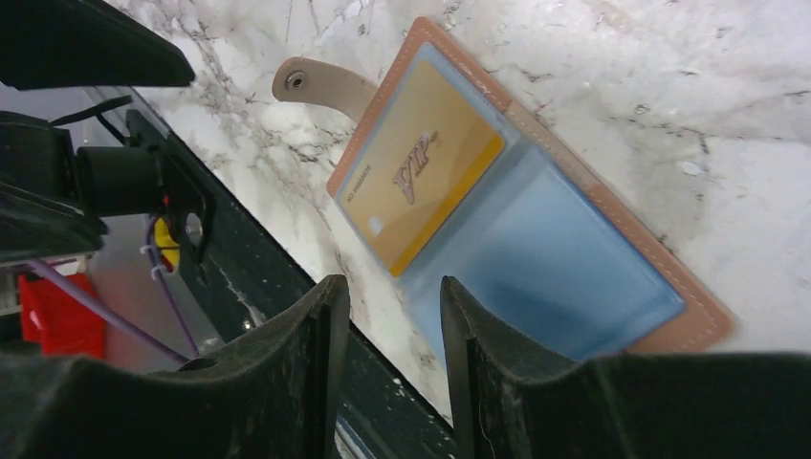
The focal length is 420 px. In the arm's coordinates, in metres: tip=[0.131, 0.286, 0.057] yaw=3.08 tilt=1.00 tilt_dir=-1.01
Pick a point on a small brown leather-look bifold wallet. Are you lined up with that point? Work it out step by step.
Small brown leather-look bifold wallet: pixel (471, 201)
Going straight down, the gripper lands at: (454, 268)
Offset right in the picture: about 0.009 m
Offset up in the picture: about 0.029 m
Picture right, in the arm's axes = (cos(yaw), sin(yaw)) = (cos(3.08), sin(3.08)) = (-0.998, 0.062)
Picture up, in the arm's axes = (-sin(yaw), cos(yaw)) = (-0.062, -0.998)
Move = offset right * picture right + offset up * picture up = 0.009 * (-0.998, 0.062) + 0.029 * (-0.062, -0.998) = (-0.011, -0.028) m
Goal = tip + move = (0.131, 0.286) + (-0.011, -0.028) = (0.120, 0.258) m
Length of the move = sqrt((-0.011)^2 + (-0.028)^2) = 0.030 m
Lined up (within 0.02 m)? 0.030 >= 0.02, so no
